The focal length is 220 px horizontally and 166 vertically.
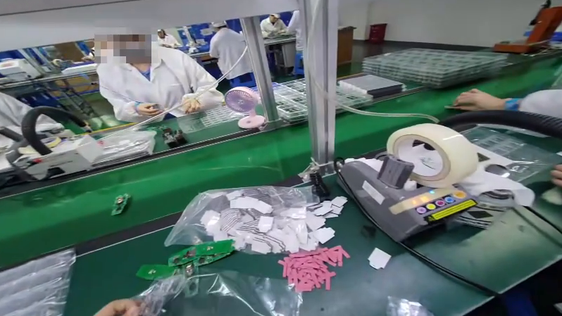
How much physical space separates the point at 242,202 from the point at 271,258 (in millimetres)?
150

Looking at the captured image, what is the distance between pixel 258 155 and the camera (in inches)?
35.50

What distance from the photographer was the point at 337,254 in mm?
407

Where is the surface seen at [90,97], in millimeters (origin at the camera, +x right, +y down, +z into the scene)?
(-3482, -1469, 3942)

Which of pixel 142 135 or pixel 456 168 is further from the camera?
pixel 142 135

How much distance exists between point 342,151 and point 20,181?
1633mm

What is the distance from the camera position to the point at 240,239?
0.436 metres

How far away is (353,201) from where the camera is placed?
0.487m

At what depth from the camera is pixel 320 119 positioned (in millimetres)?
424

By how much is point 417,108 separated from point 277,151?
806 mm

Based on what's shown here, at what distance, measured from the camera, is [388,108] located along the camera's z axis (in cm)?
118.9

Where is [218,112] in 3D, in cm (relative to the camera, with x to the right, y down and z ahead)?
(-29.8, -28.7, 104.0)

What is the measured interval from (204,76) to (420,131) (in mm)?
1100

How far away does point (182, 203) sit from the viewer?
0.604 meters

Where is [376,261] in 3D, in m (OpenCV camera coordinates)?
(0.158, 0.228, 0.390)

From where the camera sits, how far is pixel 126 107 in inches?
41.13

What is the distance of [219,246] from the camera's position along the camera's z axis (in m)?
0.431

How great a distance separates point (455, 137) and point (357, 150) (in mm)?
1367

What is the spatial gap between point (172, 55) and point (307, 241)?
3.706ft
